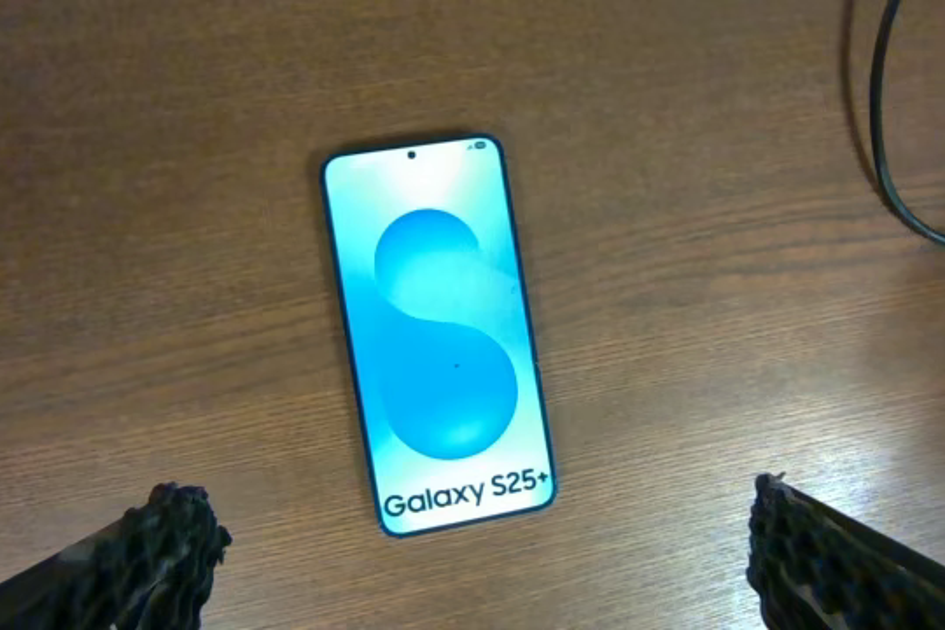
Quick one: is the phone under 20 cm wide? (Y/N) Y
What is the distance between the camera and the phone? Use cm. Number only. 23.3
Tell me the actual length of the phone. Use cm. Number only. 15.7
